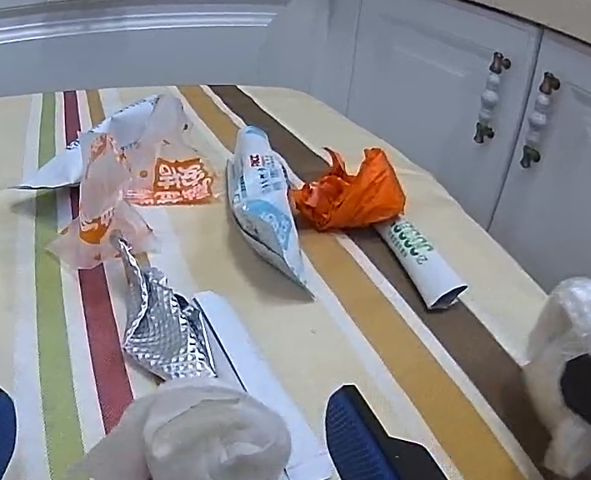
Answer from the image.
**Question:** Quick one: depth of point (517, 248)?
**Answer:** ~64.0 cm

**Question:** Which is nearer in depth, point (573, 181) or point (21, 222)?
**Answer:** point (21, 222)

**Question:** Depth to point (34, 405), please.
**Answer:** ~15.3 cm

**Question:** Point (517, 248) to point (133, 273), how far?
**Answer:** ~57.1 cm

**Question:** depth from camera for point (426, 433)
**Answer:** ~17.3 cm

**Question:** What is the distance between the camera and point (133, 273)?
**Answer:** ~19.8 cm

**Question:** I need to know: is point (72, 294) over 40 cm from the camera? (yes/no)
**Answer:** no

